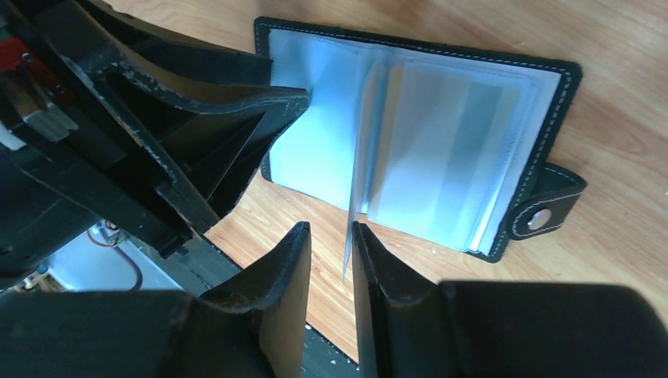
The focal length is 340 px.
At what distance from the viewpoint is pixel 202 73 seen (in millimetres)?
151

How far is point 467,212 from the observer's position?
6.74 inches

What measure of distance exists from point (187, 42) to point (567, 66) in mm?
150

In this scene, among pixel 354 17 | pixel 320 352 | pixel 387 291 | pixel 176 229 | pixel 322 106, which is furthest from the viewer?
pixel 320 352

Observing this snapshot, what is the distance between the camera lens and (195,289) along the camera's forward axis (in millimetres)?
384

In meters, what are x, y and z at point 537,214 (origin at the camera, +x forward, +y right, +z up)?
(0.152, 0.094, -0.012)

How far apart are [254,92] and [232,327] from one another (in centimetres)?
11.2

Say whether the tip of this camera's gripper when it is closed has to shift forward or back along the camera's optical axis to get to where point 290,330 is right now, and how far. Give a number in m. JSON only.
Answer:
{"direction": "back", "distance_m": 0.066}

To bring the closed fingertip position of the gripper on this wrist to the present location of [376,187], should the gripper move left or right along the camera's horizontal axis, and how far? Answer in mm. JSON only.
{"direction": "right", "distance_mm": 32}

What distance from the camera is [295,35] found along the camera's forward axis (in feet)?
0.572

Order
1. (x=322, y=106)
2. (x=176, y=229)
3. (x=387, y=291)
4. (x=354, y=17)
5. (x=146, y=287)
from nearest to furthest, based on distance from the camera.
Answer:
(x=387, y=291) < (x=176, y=229) < (x=354, y=17) < (x=322, y=106) < (x=146, y=287)

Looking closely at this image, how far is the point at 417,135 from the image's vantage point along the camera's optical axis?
0.167m

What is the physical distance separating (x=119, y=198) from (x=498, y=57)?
146 millimetres

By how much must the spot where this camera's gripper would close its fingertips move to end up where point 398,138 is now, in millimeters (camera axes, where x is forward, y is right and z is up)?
(24, 41, 43)

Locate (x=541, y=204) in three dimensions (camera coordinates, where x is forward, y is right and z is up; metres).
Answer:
(0.148, 0.093, -0.008)

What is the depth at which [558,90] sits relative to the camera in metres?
0.128

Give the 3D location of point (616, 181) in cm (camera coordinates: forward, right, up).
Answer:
(13.8, 11.8, 0.2)

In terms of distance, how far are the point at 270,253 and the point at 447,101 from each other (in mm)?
105

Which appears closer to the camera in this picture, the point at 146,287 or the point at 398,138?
the point at 398,138

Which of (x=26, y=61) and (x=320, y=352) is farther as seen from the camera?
(x=320, y=352)

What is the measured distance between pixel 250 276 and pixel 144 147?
54 mm

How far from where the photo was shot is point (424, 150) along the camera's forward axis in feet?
0.553

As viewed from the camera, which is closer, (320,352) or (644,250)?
(644,250)

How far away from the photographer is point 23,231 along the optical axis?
9.5 centimetres

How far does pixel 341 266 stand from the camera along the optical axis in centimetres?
25.2

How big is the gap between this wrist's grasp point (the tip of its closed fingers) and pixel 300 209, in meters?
0.096

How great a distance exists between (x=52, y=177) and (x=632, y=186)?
19.7 cm
